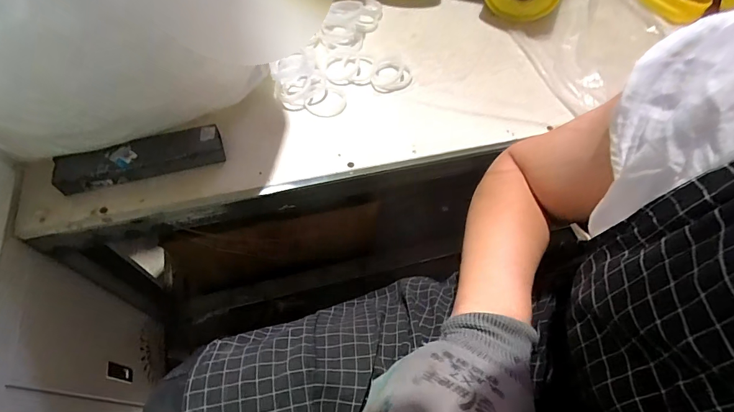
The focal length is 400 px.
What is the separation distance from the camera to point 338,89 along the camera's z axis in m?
0.668

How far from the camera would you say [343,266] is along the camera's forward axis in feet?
3.270

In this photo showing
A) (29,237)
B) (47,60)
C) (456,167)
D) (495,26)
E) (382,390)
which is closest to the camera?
(382,390)

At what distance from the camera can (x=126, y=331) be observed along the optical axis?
725mm

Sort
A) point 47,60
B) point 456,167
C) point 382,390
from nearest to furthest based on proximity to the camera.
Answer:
point 382,390
point 47,60
point 456,167

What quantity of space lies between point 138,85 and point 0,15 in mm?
141

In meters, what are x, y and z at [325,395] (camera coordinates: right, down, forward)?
(-0.040, 0.180, 0.375)

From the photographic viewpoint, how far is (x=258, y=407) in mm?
358

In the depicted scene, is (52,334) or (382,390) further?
(52,334)

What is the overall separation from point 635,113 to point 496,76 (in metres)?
0.515

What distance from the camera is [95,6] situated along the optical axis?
342mm

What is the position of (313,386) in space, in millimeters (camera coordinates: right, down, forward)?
(-51, 171, 373)

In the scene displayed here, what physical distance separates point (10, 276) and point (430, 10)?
87.8cm

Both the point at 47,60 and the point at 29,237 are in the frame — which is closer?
the point at 47,60

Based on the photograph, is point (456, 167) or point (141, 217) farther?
point (456, 167)

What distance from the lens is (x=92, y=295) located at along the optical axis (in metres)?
0.630

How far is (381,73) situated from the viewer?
70.6cm

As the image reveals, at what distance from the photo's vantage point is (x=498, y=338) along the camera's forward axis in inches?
10.90

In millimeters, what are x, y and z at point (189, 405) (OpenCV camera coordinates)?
(-158, 178, 352)

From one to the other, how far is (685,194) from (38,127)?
0.576m

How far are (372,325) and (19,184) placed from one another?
468 millimetres

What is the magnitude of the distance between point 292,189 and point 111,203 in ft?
0.752

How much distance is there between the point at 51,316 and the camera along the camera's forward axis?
1.698 ft
